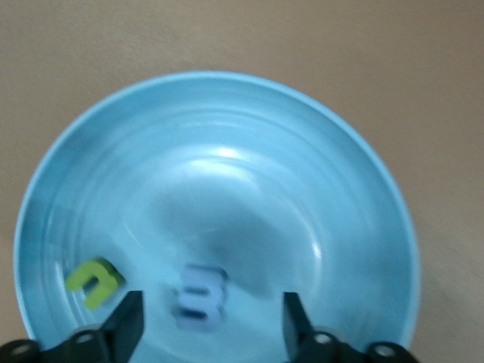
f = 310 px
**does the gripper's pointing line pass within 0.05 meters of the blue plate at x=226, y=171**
No

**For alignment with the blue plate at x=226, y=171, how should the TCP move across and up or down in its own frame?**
Right 0.007 meters, up 0.075 meters

